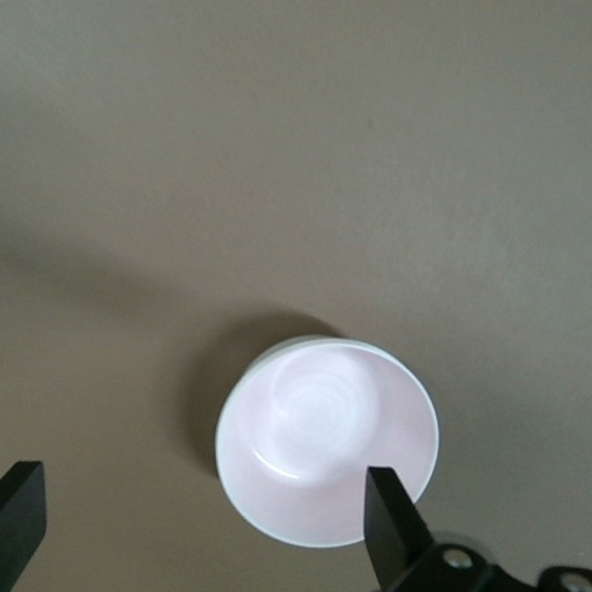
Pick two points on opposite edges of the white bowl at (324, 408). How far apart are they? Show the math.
Physical size ≈ 11.5 cm
Edges: (233, 502), (411, 375)
Apparent size = sqrt((411 - 233)^2 + (502 - 375)^2) = 219 px
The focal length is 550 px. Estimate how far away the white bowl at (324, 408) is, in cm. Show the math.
Distance = focal length * physical size / apparent size = 550 * 11.5 / 219 = 28.9 cm
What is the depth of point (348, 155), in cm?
30.2
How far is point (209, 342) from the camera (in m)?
0.317
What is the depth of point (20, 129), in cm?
29.0
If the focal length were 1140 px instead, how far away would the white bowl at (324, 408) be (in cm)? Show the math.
Distance = focal length * physical size / apparent size = 1140 * 11.5 / 219 = 59.9 cm
